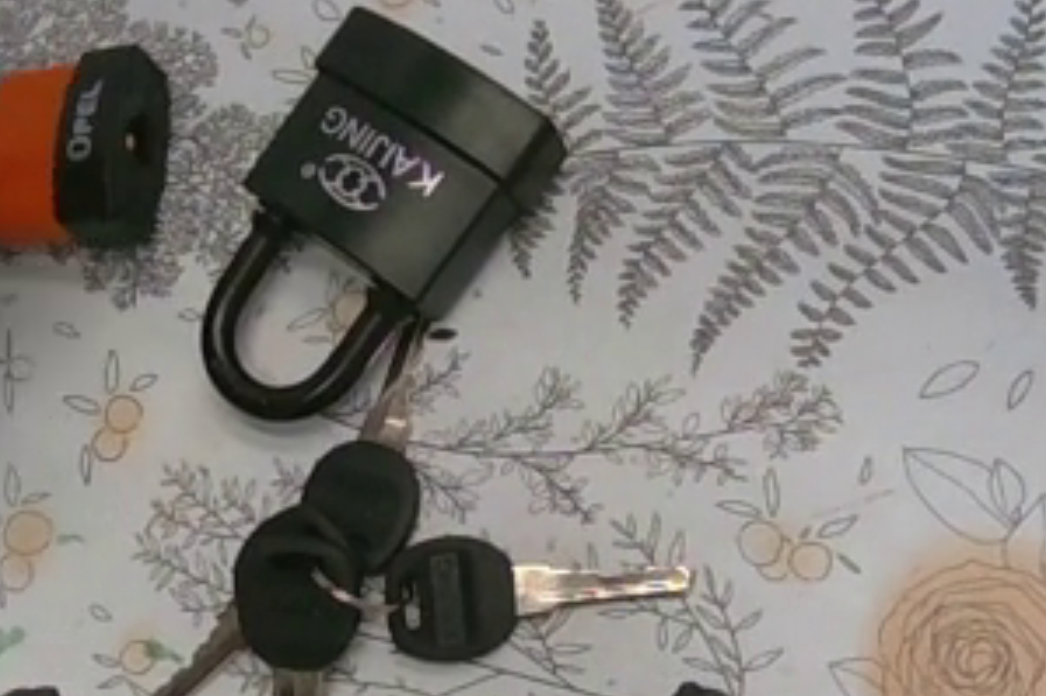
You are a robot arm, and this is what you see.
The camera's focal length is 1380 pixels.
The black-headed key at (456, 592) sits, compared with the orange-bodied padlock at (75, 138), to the right in the photo.
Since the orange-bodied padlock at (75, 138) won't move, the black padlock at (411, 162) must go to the left in the image to meet it.
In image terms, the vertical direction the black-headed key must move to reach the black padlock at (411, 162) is up.
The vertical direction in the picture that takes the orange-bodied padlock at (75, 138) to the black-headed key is down.
